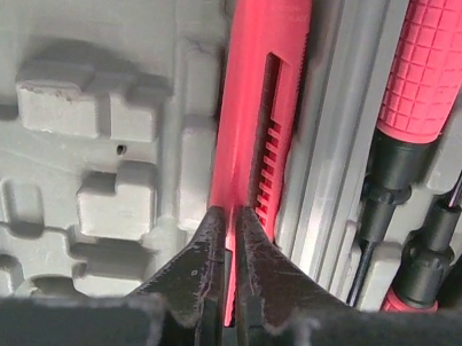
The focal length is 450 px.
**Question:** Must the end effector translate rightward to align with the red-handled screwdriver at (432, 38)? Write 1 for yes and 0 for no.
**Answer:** 1

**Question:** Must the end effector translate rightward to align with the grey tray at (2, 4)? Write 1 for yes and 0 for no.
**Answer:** 0

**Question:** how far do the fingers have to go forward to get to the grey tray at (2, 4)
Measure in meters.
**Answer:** Still 0.045 meters.

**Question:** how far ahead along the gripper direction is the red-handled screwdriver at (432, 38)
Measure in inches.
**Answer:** Approximately 0.8 inches.

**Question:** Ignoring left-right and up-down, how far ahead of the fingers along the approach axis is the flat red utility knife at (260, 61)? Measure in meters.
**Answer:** 0.024 meters from the fingertips.

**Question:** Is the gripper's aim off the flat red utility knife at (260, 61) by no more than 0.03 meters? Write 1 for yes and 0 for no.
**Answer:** 0

